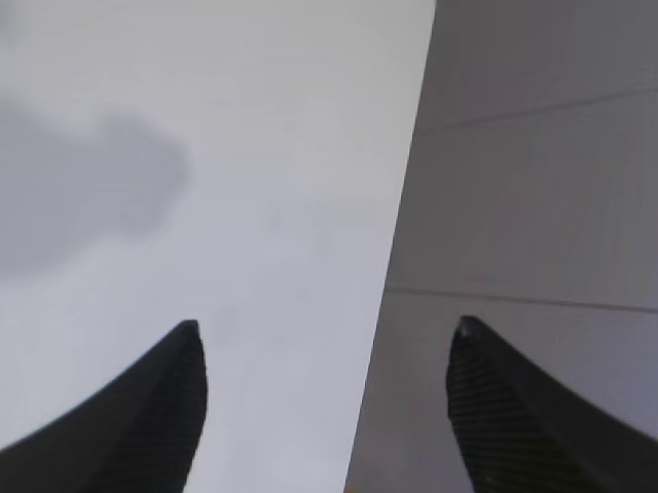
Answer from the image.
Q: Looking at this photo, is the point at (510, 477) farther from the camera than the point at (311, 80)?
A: no
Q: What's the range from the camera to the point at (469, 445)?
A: roughly 10.7 centimetres
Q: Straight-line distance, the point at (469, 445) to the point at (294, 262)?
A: roughly 24.3 centimetres
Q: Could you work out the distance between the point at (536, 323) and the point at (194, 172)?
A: roughly 37.0 centimetres
